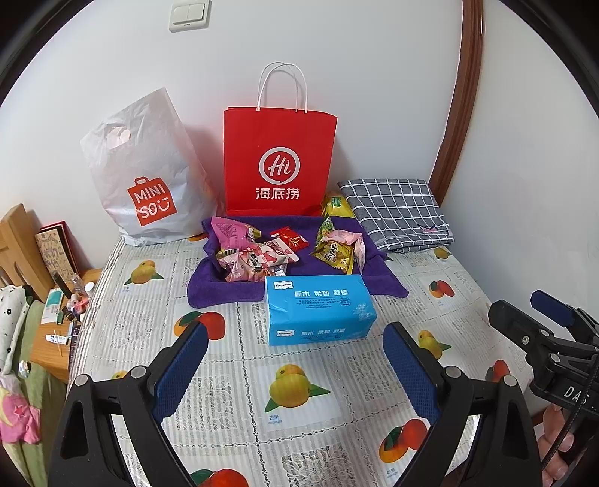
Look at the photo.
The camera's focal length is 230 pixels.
For the log: distance between the surface at 344,224 and the surface at 418,368? A rough figure will do.
=> Best guess: 49 centimetres.
Which is the more faraway one, the red paper bag at 279,165 or the blue tissue pack at 318,306?
=> Farther: the red paper bag
Need to know the nearer one: the fruit-print tablecloth at 299,408 or the purple towel at 224,288.
=> Should be the fruit-print tablecloth.
